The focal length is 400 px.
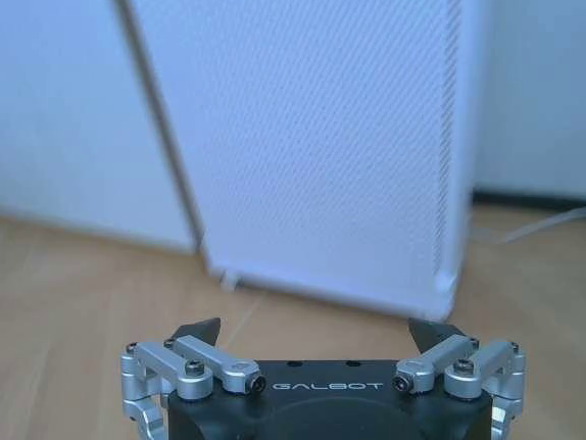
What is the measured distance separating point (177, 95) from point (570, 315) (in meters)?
0.798

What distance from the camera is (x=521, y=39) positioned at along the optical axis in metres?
0.843

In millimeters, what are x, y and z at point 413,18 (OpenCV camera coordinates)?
(146, -243, 491)

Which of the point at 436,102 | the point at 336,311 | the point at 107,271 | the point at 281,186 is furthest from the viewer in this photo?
the point at 107,271

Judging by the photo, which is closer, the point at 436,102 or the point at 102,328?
the point at 436,102

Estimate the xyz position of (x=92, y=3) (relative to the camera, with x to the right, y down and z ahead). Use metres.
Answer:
(-0.351, -0.378, 0.711)

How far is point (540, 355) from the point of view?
656 mm

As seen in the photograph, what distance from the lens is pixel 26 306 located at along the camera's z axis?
923 mm

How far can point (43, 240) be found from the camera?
115.8 cm

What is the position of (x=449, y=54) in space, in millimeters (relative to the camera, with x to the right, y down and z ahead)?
(192, -203, 497)

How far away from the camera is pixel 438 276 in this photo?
26.20 inches

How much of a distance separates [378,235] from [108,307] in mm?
612

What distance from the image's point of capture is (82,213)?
107.3 cm

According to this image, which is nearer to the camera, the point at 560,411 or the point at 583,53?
the point at 560,411

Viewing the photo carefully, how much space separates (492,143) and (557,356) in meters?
0.522

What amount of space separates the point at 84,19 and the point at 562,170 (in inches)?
41.96

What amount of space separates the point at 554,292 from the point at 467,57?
0.526m

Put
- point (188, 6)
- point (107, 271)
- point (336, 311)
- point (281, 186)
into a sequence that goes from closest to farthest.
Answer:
point (188, 6)
point (281, 186)
point (336, 311)
point (107, 271)

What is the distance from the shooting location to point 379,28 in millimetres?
512

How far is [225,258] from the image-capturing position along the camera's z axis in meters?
0.855

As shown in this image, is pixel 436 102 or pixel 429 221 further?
pixel 429 221

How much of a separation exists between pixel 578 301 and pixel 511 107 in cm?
44.7

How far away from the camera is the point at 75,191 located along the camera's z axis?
103.0 cm
